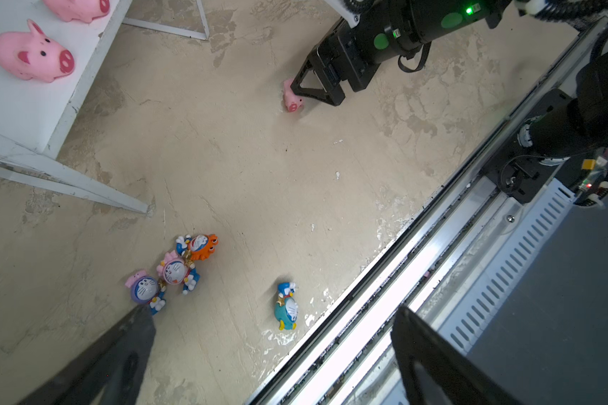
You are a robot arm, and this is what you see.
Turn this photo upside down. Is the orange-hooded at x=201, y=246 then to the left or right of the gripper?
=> right
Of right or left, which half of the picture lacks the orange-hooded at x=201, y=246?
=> right
